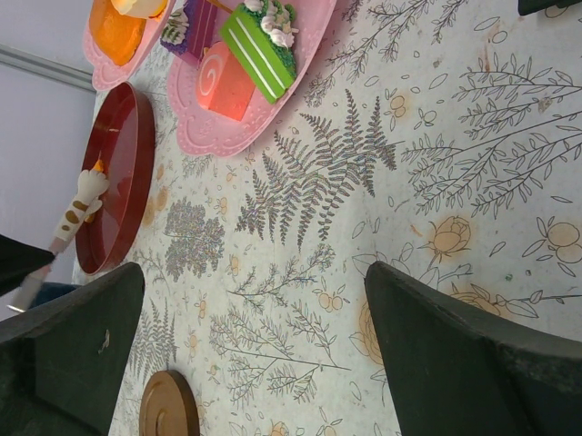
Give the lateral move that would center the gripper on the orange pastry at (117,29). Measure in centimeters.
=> Left 10.2 cm
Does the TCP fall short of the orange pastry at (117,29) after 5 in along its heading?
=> Yes
